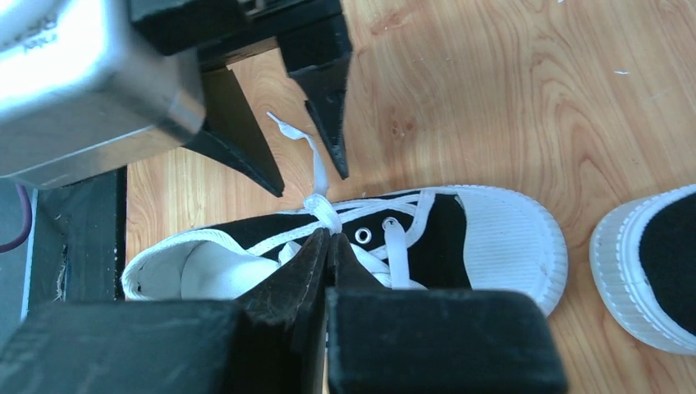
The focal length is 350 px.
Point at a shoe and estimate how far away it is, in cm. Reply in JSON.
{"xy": [643, 235], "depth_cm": 15.0}
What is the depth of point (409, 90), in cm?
25.8
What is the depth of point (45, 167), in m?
0.063
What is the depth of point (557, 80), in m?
0.222
